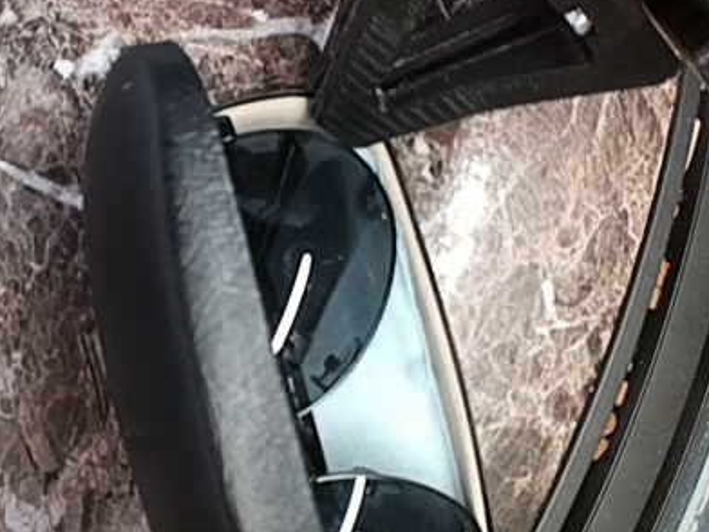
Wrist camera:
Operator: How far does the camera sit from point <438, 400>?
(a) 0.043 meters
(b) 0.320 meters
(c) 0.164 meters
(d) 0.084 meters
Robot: (c)
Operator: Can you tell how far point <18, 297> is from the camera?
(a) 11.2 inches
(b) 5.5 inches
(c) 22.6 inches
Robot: (b)
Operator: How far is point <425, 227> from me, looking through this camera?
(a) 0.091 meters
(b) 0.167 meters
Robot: (b)
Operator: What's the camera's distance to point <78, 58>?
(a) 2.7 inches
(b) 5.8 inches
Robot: (b)
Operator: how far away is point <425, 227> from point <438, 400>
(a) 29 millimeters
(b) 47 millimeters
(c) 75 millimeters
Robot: (b)
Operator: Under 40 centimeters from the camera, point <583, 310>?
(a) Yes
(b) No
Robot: (a)
